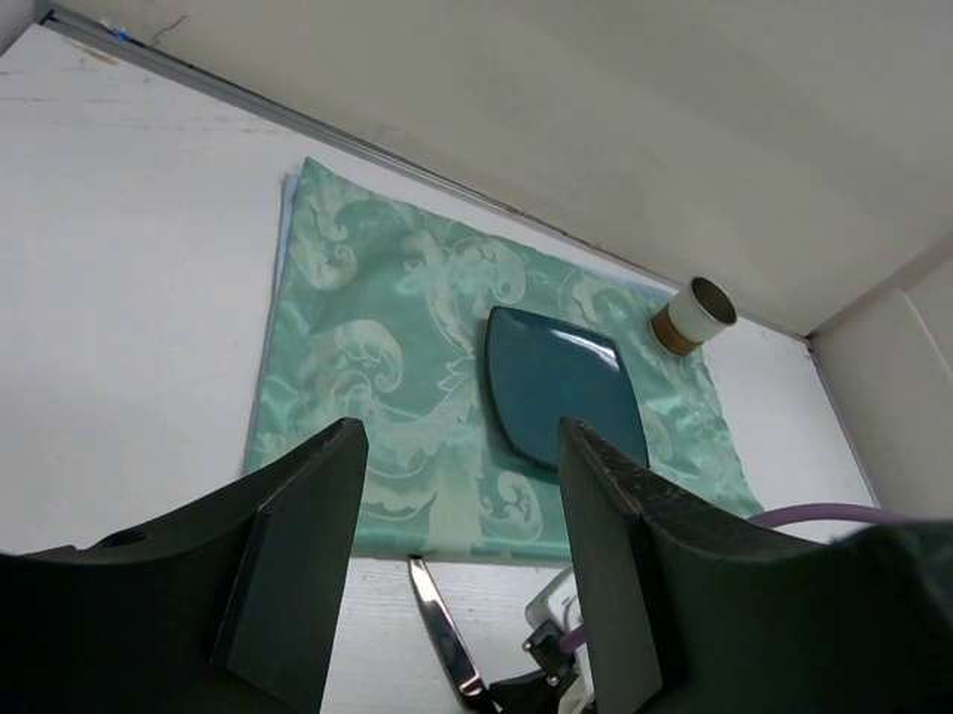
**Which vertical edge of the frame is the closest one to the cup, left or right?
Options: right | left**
right

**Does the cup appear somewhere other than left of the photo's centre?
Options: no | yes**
yes

